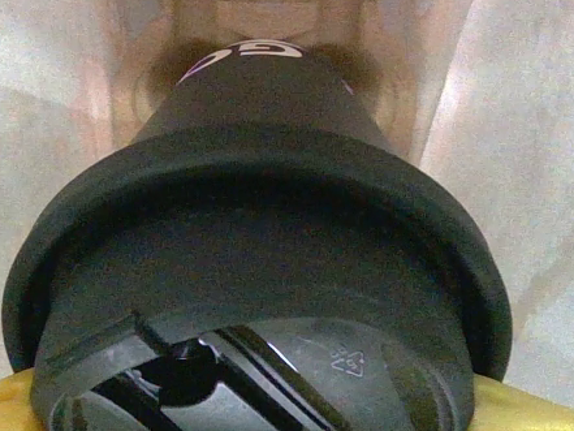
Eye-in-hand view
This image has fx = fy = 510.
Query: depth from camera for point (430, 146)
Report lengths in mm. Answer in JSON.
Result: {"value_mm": 236}
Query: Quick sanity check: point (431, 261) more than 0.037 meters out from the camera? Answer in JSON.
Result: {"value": true}
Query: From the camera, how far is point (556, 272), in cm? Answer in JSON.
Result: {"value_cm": 26.6}
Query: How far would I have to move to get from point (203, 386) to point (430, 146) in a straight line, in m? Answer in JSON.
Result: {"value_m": 0.190}
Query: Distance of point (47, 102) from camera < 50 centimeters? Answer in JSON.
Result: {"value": true}
